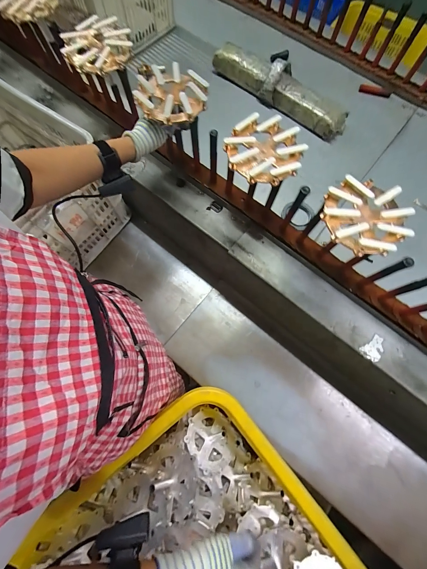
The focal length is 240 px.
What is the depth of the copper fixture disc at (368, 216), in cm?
39.3
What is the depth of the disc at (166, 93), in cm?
48.2
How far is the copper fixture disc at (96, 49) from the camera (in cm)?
52.4
